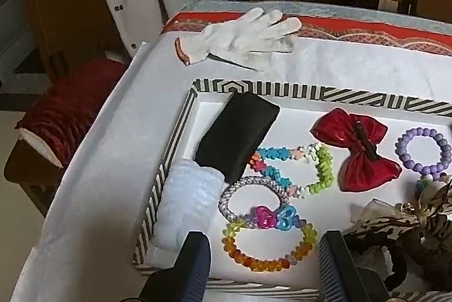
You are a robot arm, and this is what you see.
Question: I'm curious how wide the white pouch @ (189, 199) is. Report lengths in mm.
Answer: 47 mm

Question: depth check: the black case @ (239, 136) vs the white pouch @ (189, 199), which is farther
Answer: the black case

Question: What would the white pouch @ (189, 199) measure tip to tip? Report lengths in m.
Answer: 0.080 m

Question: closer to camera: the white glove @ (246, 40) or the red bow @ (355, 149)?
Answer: the red bow

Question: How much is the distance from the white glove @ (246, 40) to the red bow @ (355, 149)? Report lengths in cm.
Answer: 24.3 cm

